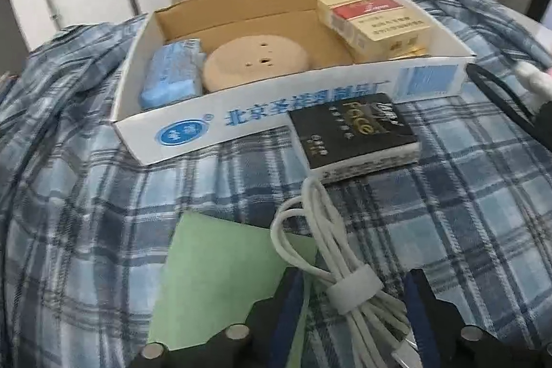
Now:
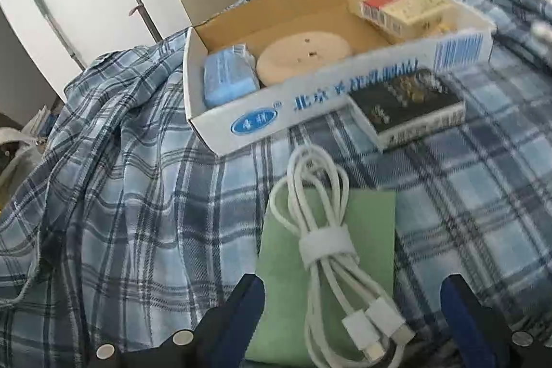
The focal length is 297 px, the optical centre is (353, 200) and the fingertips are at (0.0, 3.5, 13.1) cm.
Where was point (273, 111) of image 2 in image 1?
[204, 124]
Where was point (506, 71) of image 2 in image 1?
[477, 108]
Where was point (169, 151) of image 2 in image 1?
[99, 149]
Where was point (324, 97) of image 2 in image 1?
[262, 114]
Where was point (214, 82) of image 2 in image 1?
[154, 78]
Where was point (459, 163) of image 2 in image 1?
[403, 212]
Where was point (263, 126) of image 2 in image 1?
[191, 139]
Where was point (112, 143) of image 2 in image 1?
[52, 129]
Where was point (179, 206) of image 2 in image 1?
[96, 217]
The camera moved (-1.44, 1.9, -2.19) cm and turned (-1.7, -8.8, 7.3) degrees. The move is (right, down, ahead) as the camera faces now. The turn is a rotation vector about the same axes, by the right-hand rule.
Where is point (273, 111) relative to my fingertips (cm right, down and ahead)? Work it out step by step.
In image 1: (204, 124)
Lens distortion: too large to triangulate
Estimated depth ≈ 17.7 cm
Right of the camera ≈ -5.0 cm
Down from the camera ≈ -5.6 cm
Offset = (right, down, depth) - fingertips = (-5.0, -5.6, 17.7) - (0.0, 3.5, 13.1) = (-5.0, -9.1, 4.6) cm
If I closed now, would that point be between the fingertips? no
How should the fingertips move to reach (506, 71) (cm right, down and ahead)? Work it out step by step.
In image 1: (477, 108)
Lens distortion: too large to triangulate
Estimated depth ≈ 21.7 cm
Right of the camera ≈ 13.5 cm
Down from the camera ≈ -11.3 cm
Offset = (right, down, depth) - fingertips = (13.5, -11.3, 21.7) - (0.0, 3.5, 13.1) = (13.5, -14.8, 8.6) cm
If I closed now, would that point be between the fingertips? no
